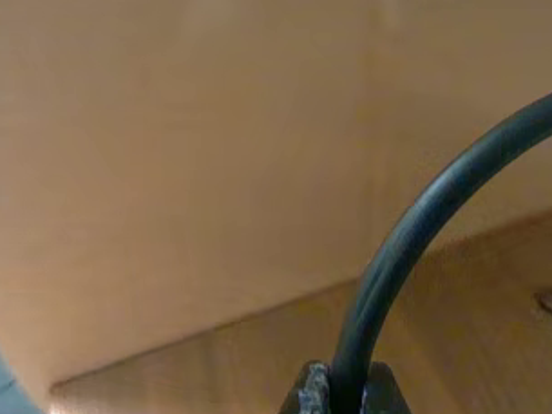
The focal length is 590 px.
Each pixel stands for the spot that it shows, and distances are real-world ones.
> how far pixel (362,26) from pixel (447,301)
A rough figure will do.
14 inches.
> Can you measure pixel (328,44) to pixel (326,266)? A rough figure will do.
11 inches.
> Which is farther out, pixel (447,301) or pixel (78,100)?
Pixel (447,301).
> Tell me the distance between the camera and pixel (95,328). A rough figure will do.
25 inches.
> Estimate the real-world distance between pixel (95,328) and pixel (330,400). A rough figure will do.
23 inches.
